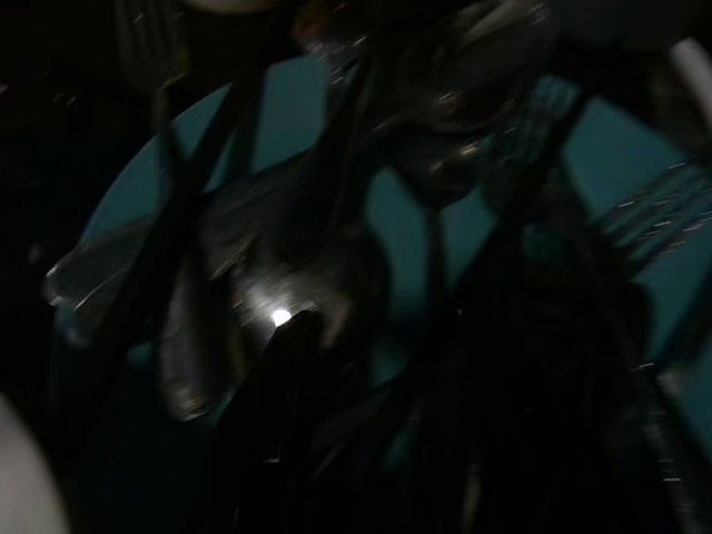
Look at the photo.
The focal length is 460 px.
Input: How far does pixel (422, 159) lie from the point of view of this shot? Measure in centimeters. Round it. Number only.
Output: 16
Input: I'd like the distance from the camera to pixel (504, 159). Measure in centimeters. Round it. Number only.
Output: 16
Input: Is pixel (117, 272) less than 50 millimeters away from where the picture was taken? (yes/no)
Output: no
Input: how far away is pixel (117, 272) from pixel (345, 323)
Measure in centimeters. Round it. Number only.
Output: 7
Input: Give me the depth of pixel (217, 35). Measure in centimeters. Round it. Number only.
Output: 21
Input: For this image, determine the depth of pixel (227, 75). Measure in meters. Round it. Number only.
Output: 0.19
